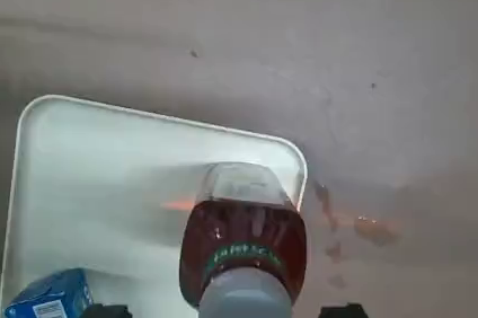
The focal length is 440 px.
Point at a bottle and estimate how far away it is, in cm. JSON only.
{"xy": [244, 252], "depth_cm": 20.6}
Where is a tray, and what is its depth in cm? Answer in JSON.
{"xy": [106, 176], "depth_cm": 41.2}
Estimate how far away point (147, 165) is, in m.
0.412
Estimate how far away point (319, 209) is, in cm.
43.0
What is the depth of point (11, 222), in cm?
41.2
